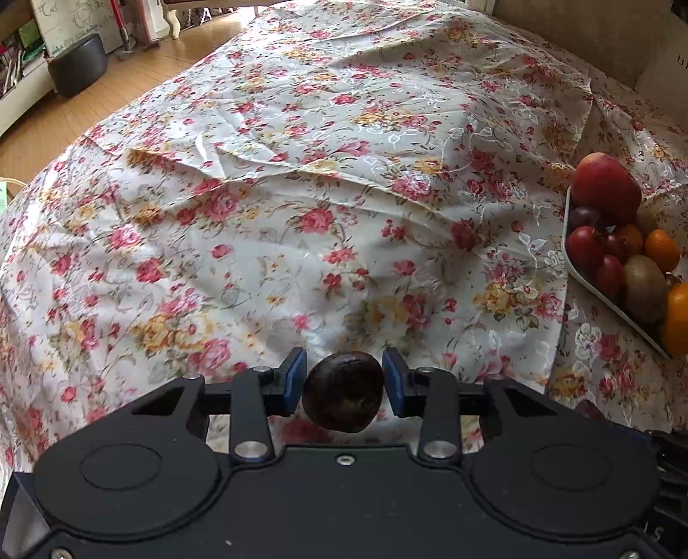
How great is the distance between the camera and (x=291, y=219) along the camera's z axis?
0.22 m

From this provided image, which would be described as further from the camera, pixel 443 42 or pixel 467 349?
pixel 443 42

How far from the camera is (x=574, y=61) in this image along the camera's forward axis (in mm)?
391

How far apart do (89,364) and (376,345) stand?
20.3 cm

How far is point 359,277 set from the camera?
20.0 cm

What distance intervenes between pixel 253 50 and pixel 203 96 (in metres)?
0.18

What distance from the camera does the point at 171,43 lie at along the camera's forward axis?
1.41 metres

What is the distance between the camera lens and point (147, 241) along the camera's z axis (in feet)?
0.74

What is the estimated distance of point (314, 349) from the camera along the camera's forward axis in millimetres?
180

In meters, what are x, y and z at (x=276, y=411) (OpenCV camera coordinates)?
(-0.023, 0.043, 0.098)

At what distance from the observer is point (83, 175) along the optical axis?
0.31m

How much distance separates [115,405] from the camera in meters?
0.16

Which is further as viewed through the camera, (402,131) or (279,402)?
(402,131)

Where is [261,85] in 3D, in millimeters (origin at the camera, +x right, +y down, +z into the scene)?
(-106, -240, 333)

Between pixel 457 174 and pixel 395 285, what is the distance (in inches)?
4.54

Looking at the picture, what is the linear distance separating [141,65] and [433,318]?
6.787 ft

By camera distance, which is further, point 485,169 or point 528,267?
point 485,169

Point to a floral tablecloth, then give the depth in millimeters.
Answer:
(327, 180), 233 millimeters
